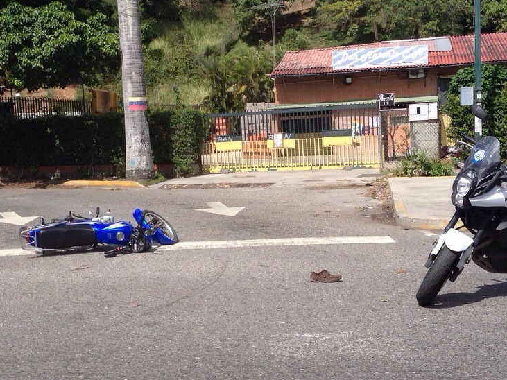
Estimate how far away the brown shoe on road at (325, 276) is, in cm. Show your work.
Edge pixels: (309, 275), (341, 276)
Actual size ≈ 31.7 cm
Apparent size = √((341 − 309)² + (276 − 275)²) = 32 px
Focal length ≈ 800 px
Depth = focal length × actual size / apparent size = 800 × 31.7 / 32 = 792.5 cm
